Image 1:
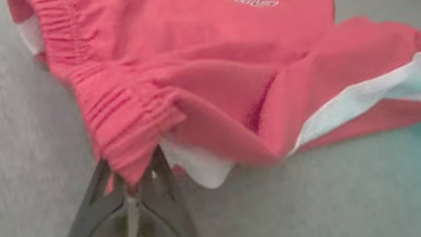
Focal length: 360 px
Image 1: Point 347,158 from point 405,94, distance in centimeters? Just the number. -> 7.4
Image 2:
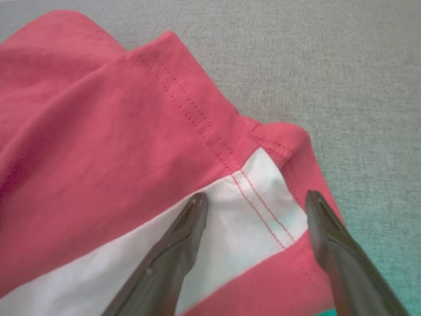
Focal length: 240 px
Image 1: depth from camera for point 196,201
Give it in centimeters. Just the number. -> 16.5
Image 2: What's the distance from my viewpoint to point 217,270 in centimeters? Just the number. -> 9.8
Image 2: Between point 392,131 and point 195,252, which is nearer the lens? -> point 195,252
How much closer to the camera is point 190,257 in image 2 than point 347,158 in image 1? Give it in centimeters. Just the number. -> 14.4
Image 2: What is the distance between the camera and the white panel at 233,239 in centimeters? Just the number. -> 10.1
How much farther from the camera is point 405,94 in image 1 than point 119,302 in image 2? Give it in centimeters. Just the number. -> 20.4
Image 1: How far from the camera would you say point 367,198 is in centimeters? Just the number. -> 21.4
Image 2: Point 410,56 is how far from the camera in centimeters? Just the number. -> 14.3
